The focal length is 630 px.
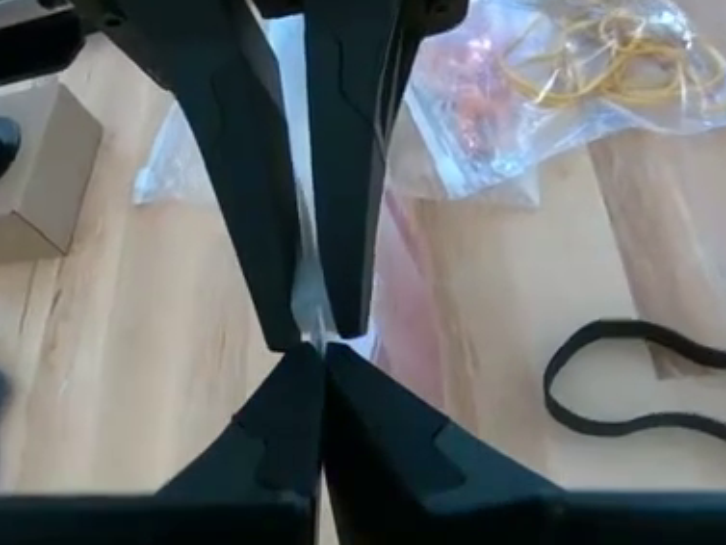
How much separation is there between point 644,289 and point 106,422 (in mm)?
263

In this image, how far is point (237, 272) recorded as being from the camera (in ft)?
1.111

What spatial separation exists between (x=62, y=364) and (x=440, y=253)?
217 millimetres

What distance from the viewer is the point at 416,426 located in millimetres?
74

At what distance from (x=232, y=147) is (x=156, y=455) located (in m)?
0.235

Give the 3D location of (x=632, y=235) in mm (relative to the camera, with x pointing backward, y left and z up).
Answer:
(-303, -120, 17)

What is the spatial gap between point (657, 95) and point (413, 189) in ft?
0.418

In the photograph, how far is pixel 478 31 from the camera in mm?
367

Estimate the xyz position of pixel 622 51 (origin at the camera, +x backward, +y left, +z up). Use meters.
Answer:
(-0.349, -0.134, 0.116)

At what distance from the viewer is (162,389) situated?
0.313m

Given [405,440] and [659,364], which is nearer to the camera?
[405,440]

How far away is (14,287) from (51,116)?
112 mm

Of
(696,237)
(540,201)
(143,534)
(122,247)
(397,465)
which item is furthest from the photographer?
(122,247)

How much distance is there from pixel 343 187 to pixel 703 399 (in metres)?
0.218

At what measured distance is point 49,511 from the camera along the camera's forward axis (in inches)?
1.24

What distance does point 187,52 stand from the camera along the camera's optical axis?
10.4 cm

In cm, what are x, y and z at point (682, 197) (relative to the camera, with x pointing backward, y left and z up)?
(-30.7, -14.3, 3.4)

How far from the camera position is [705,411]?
261mm

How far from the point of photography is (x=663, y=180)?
313 millimetres

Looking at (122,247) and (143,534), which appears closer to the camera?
(143,534)

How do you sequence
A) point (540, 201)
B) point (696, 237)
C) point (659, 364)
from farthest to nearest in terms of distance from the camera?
1. point (540, 201)
2. point (696, 237)
3. point (659, 364)

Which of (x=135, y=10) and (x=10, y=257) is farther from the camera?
(x=10, y=257)

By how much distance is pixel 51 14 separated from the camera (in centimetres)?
14.7
